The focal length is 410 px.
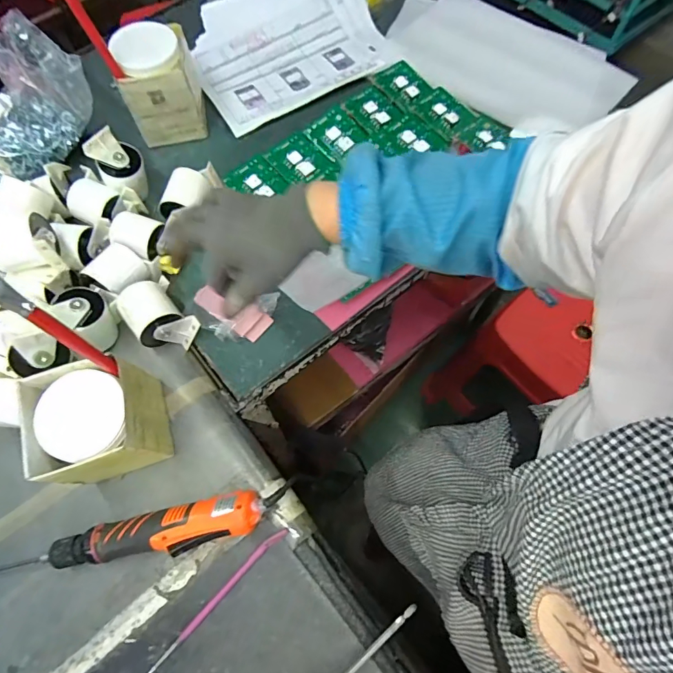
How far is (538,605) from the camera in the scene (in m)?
0.235

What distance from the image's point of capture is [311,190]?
0.376 metres

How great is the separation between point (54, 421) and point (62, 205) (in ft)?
1.208

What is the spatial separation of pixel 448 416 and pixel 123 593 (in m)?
1.024

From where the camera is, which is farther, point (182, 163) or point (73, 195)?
point (182, 163)

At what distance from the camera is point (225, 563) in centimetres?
43.4

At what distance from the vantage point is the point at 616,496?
7.47 inches

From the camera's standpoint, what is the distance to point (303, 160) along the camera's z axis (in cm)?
63.0

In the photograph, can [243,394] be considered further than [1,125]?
No

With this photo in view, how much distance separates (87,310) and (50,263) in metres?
0.080

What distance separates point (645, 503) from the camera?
0.180 m

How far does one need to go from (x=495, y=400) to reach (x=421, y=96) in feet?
2.251

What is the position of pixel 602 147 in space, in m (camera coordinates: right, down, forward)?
(0.154, -0.109, 0.258)

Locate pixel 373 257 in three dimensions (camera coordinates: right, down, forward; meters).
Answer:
(0.031, -0.065, 0.362)

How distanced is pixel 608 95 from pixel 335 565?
83.7 cm

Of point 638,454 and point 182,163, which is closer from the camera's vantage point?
point 638,454

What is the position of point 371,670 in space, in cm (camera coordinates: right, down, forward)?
(3.5, 33.7, 39.2)

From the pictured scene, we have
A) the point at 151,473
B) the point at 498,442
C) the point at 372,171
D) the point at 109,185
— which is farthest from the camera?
the point at 109,185

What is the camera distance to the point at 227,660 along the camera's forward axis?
1.315 feet

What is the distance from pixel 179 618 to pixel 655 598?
1.414ft

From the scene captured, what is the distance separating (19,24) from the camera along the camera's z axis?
675 millimetres

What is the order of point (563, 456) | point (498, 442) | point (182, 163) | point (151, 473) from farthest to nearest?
point (182, 163)
point (151, 473)
point (498, 442)
point (563, 456)

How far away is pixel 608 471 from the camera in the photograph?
0.613 feet
